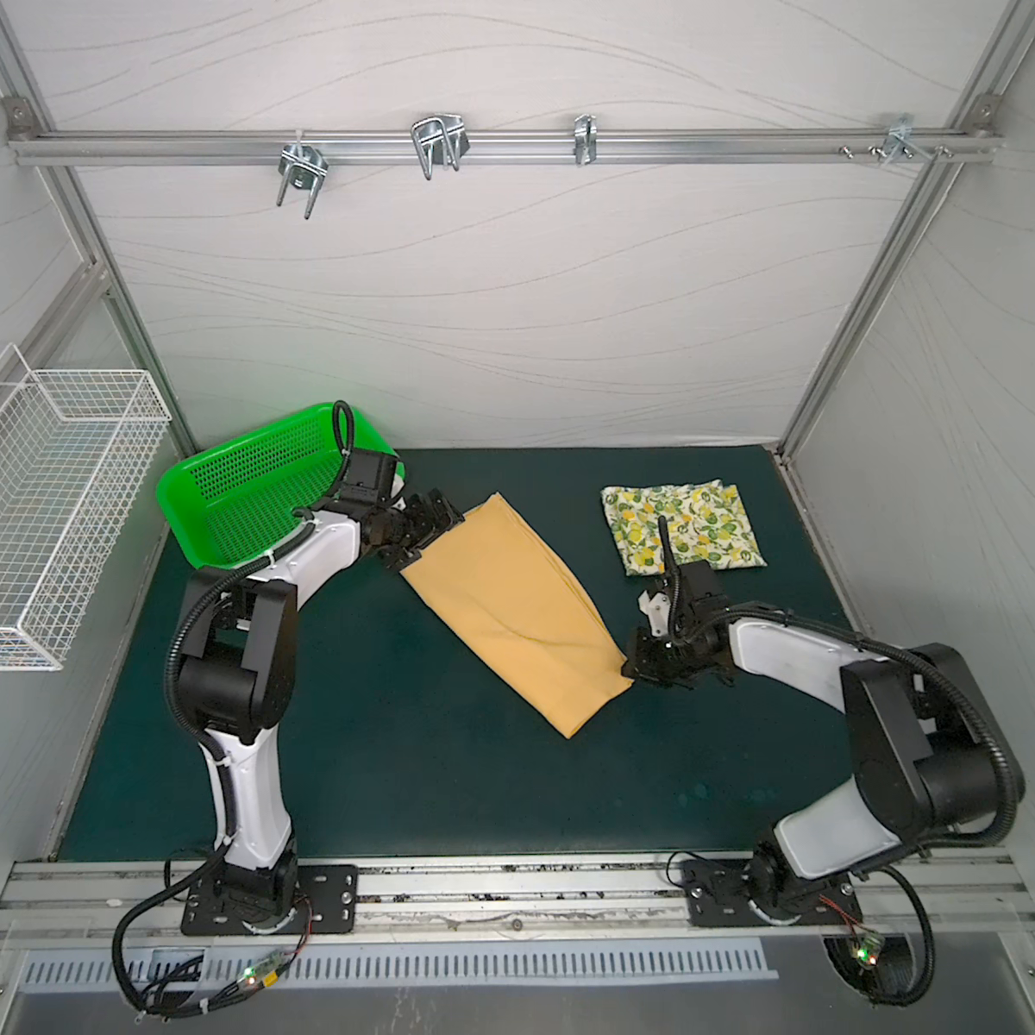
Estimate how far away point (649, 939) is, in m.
0.734
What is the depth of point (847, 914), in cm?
73.9
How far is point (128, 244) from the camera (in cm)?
94.7
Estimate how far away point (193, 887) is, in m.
0.752
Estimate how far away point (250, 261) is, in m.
0.962
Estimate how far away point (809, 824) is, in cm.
61.9
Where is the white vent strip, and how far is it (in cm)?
(605, 961), 71.7 cm
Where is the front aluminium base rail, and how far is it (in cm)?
(912, 905), 72.0 cm
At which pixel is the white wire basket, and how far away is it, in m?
(37, 486), 0.756 m
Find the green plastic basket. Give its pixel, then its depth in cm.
(233, 504), 114.3 cm
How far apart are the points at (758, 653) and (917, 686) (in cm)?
14.5
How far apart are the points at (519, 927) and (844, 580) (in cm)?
80.5
